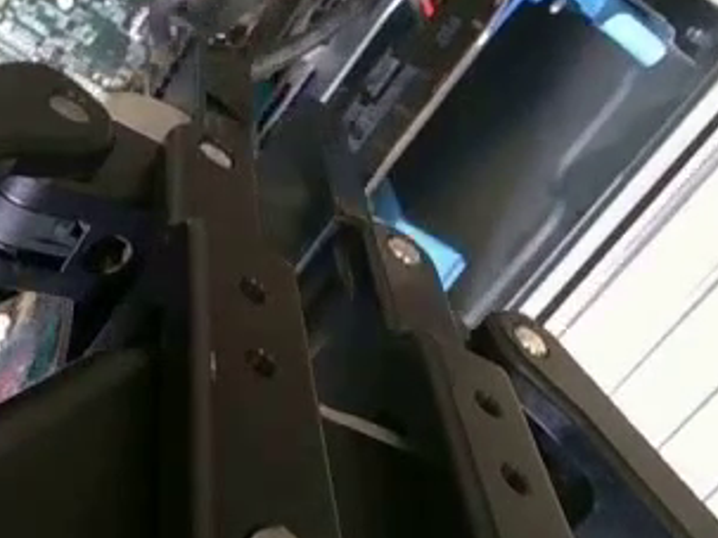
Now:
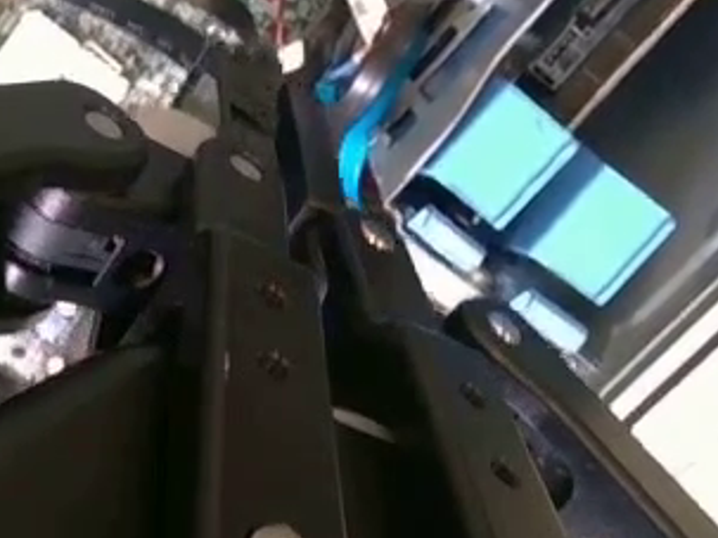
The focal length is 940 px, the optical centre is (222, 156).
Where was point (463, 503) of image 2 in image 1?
on the gripper
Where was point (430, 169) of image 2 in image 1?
hidden
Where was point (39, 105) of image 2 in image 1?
on the gripper
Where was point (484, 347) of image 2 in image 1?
on the gripper
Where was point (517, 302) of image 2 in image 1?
hidden
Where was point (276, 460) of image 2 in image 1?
on the gripper
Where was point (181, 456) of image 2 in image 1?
on the gripper
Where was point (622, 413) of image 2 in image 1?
hidden
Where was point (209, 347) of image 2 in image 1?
on the gripper
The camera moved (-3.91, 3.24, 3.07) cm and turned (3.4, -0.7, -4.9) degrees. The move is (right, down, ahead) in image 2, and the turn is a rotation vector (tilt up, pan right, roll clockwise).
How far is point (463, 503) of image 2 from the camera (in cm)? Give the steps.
Same point in image 1: it moves with the camera, so can't triangulate
Depth by eye ≈ 7.6 cm
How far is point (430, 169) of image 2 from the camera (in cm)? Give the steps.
Same point in image 1: hidden, so can't triangulate
Depth by eye ≈ 21.1 cm
